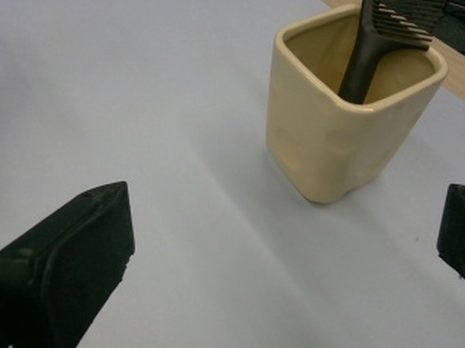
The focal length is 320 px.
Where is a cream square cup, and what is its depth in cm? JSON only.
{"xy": [336, 138], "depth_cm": 17.4}
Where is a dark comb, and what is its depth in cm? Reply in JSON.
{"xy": [395, 21], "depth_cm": 19.5}
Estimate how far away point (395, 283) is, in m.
0.22
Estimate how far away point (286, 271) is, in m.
0.22
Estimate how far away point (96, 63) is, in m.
0.33
